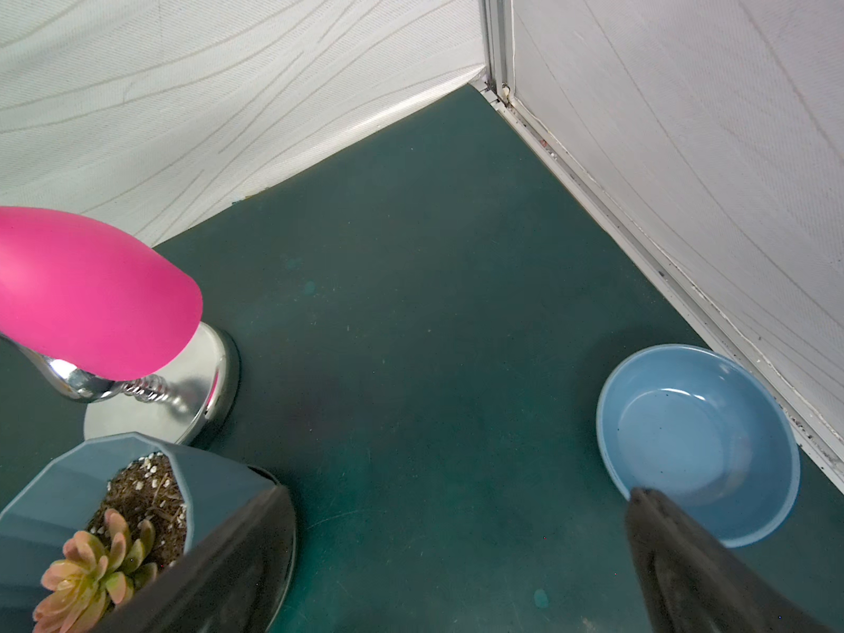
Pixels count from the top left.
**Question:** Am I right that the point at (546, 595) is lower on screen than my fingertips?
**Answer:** yes

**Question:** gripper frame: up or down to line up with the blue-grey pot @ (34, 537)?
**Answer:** down

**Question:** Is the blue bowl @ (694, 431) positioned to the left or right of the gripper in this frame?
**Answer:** right

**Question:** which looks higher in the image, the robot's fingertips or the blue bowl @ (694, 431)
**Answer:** the blue bowl @ (694, 431)

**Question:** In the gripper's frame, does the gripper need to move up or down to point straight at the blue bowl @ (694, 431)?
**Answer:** down

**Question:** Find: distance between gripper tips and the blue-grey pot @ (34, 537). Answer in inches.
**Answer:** 11.5 in

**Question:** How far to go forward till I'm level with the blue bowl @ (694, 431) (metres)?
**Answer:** 0.143 m

